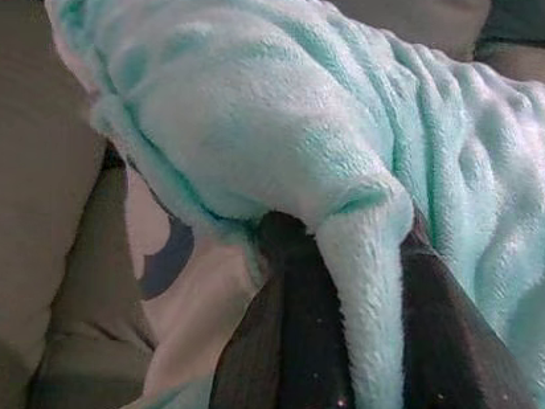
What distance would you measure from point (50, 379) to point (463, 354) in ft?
1.50

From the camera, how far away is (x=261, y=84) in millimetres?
95

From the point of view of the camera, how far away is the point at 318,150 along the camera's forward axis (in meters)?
0.08

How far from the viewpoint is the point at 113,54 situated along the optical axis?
133 millimetres

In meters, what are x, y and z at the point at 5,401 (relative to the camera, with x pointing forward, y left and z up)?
(0.391, 0.186, -0.138)

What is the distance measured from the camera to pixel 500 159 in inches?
5.05

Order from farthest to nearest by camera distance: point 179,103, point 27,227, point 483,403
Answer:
point 27,227 > point 179,103 > point 483,403

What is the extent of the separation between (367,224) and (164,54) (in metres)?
0.07

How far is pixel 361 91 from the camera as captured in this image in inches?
4.31

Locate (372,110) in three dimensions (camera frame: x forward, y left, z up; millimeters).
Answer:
(109, -21, 19)

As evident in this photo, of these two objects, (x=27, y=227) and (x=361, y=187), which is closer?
(x=361, y=187)

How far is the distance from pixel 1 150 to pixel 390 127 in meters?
0.47

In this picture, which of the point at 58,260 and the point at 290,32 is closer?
the point at 290,32

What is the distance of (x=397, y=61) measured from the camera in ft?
0.45

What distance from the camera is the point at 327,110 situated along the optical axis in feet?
0.28

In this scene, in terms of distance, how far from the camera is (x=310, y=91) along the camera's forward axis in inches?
3.61

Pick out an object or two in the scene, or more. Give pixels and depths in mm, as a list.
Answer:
- white patterned fabric (180,273): 130 mm

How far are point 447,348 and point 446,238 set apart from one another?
0.05 meters
